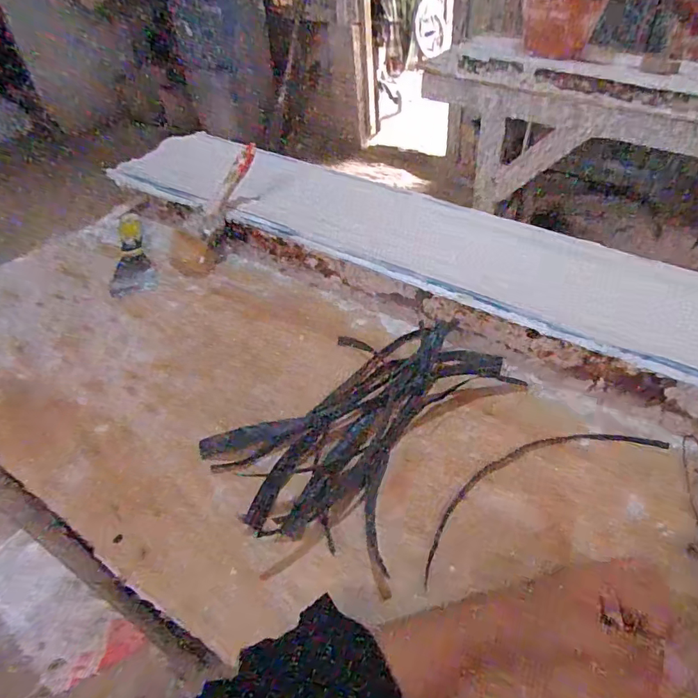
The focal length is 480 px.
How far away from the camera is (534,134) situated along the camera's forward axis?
1.26 metres

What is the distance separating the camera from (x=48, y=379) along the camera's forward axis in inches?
21.41

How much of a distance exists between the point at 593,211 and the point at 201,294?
1172mm

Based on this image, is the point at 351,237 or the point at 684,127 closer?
the point at 351,237

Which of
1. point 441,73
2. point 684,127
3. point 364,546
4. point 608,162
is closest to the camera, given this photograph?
point 364,546

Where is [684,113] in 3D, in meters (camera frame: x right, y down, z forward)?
(0.817, -0.573, 1.059)

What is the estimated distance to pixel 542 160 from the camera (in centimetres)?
128.6

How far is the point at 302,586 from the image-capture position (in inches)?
15.07

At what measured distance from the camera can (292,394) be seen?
526 mm

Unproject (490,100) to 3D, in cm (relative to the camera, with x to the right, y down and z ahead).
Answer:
(40.3, -70.9, 128.5)

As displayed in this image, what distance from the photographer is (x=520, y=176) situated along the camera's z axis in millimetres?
1349

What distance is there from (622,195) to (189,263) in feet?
3.91

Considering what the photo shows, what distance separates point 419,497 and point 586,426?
0.19 m

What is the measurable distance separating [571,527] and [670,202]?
1194 mm

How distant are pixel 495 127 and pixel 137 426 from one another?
49.67 inches

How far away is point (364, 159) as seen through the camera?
9.014 ft

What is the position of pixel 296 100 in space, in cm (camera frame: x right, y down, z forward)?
(-28.8, -139.6, 263.5)

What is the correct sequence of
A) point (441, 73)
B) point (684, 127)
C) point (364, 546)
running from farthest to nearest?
1. point (441, 73)
2. point (684, 127)
3. point (364, 546)

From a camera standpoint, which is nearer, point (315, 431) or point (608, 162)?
point (315, 431)

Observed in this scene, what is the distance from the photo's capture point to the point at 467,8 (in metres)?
1.99

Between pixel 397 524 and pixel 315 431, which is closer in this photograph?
pixel 397 524

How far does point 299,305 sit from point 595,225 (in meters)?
1.12

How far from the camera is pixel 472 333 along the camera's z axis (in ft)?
1.82
